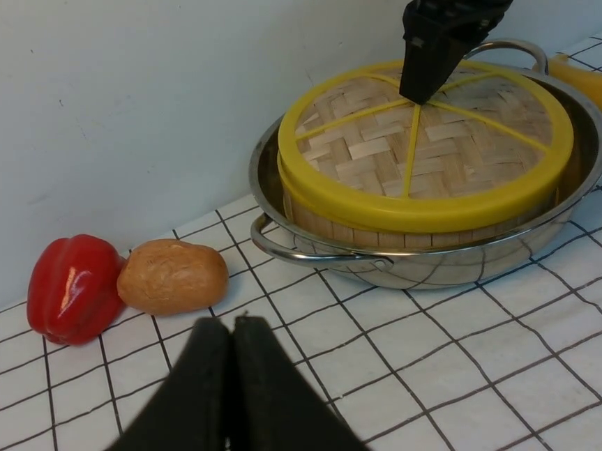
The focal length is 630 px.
Does a rightward nudge carry the lid away from the centre or toward the centre of the image?
Away from the centre.

After rotating the image 180 degrees, is the red bell pepper @ column 72, row 307 on the left or right of the lid?
Right.

If you push the red bell pepper @ column 72, row 307 toward the centre of the photo, on which side of it are you, left or right?
Left.

